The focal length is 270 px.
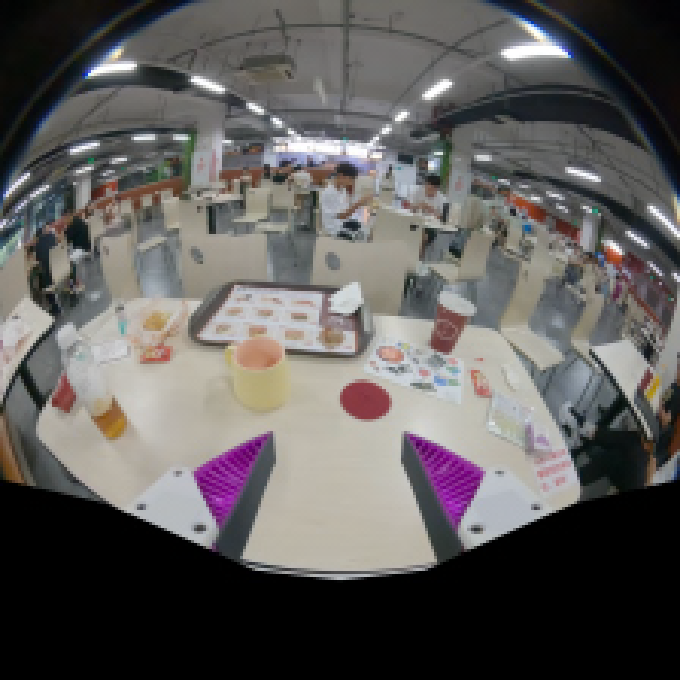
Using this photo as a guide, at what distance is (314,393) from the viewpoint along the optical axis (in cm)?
46.3

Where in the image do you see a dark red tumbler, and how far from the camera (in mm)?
(450, 323), 546 mm

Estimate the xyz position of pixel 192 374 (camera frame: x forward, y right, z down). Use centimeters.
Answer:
(45.8, -28.8, 7.0)

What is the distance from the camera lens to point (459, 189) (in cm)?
574.6

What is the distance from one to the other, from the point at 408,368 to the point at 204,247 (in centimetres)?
81.3

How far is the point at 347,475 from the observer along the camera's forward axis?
1.118 feet

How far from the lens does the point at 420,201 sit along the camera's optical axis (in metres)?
2.482

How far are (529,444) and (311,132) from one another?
8595mm

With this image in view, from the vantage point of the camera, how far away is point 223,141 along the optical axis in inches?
211.93

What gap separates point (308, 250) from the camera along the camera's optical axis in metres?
3.642

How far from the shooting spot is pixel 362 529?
27.3 cm

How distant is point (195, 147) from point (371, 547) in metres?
8.543

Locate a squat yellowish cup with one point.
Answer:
(262, 371)

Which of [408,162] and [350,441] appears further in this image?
[408,162]

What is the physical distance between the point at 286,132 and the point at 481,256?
735.3 cm

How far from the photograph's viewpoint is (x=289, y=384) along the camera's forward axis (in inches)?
17.28

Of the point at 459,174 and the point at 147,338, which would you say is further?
the point at 459,174

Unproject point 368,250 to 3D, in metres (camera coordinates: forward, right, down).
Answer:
(0.896, 0.100, -0.312)

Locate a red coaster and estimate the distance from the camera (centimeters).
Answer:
(365, 399), 46.2 centimeters

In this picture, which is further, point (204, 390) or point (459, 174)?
point (459, 174)
